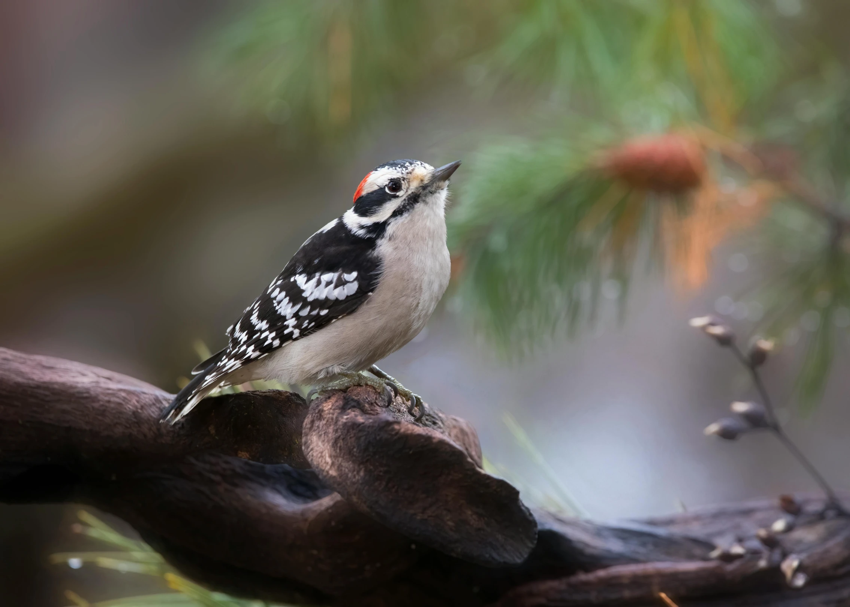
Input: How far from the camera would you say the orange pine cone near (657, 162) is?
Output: Approx. 57.1 cm
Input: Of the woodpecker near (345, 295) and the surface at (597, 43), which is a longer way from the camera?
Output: The surface at (597, 43)
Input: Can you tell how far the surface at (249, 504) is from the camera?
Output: Approx. 49.0 cm
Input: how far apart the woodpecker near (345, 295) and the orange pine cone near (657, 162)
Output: Approx. 20.2 cm
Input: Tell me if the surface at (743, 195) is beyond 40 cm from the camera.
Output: Yes
